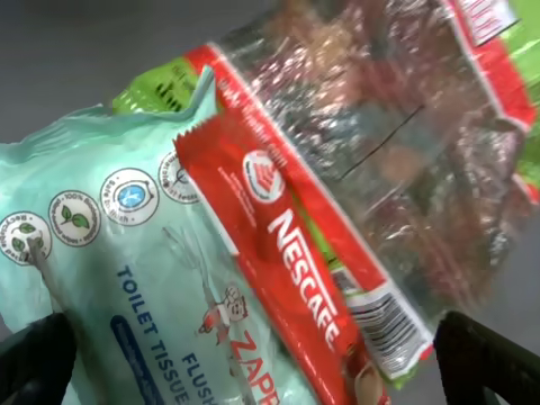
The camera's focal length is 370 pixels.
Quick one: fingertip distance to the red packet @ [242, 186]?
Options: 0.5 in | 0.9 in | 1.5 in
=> 1.5 in
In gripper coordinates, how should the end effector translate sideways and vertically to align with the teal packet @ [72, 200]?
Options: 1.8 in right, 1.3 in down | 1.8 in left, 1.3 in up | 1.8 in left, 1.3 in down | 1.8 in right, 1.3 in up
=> 1.8 in left, 1.3 in up
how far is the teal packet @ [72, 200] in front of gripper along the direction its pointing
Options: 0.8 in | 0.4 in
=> 0.4 in
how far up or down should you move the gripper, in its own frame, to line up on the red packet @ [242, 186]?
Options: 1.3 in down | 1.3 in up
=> 1.3 in up
